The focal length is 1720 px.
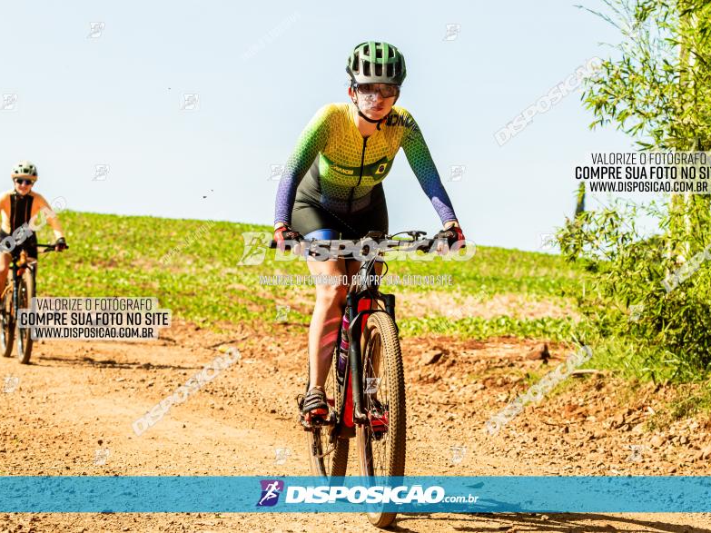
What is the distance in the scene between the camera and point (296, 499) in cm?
1310

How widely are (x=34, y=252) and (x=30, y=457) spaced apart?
39.4 ft

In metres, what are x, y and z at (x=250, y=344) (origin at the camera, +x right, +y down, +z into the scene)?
(-1.92, 1.42, 31.29)

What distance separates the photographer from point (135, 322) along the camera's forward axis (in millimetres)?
36907

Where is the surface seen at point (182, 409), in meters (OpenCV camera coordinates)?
(-2.02, 1.67, 20.06)

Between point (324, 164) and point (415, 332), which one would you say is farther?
point (415, 332)

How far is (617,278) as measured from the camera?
19.7 meters

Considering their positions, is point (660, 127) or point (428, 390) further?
point (428, 390)

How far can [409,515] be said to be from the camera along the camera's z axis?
12420mm

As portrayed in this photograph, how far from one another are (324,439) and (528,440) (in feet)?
15.7

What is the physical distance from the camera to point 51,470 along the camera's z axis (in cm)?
1420

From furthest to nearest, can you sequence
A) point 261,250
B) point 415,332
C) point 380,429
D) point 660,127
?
point 261,250 > point 415,332 > point 660,127 > point 380,429

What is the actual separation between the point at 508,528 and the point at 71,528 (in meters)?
2.99

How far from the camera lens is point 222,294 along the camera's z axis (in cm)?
4756

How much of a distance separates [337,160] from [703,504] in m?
4.27

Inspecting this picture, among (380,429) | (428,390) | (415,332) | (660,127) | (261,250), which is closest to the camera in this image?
(380,429)

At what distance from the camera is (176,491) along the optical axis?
13.2 metres

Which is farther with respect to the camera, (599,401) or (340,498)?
(599,401)

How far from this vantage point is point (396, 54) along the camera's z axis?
38.7ft

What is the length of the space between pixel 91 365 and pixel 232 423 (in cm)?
785

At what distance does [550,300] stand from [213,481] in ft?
121

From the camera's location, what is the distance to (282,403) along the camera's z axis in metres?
21.6

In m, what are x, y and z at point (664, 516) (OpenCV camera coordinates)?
(2.37, 1.92, 13.20)
